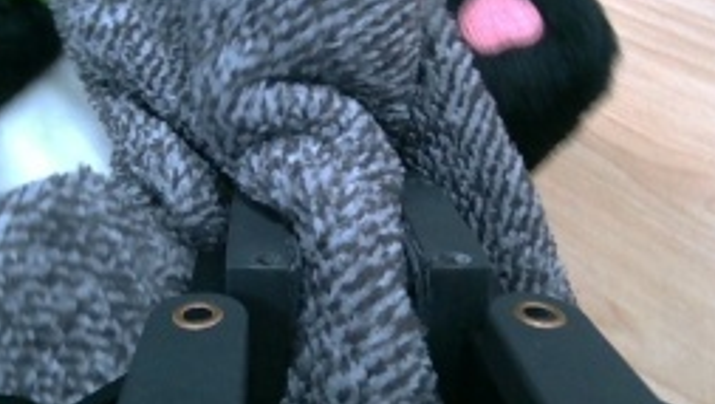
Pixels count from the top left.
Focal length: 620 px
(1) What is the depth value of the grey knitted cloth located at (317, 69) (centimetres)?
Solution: 8 cm
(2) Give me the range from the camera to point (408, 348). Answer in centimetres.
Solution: 8 cm
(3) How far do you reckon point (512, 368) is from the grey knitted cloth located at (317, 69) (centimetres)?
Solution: 5 cm
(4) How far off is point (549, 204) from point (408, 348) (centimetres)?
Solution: 15 cm
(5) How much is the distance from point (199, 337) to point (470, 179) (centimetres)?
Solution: 5 cm
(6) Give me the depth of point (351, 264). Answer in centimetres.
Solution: 8 cm
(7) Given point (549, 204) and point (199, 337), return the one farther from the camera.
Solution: point (549, 204)
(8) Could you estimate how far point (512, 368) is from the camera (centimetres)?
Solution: 7 cm
